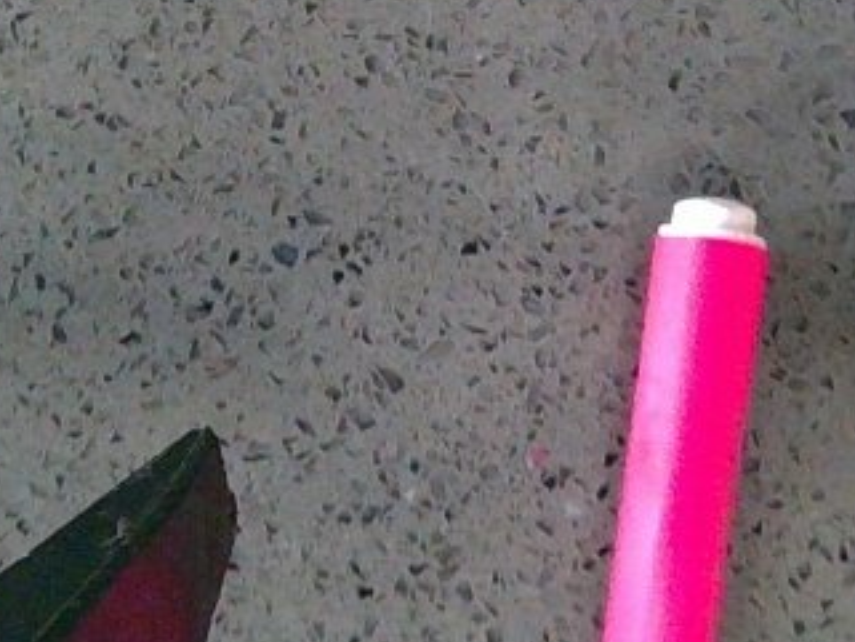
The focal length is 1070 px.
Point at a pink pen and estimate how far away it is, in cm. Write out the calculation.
Position in the image: (707, 257)
Edges: (620, 523), (728, 537)
Size in pixels = √((728 - 620)² + (537 - 523)²) = 109 px
Physical size ≈ 1.4 cm
Distance = focal length · physical size / size in pixels = 1070 · 1.4 / 109 = 13.7 cm
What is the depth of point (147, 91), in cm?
15.8
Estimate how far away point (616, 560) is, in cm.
14.3
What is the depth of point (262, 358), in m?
0.153
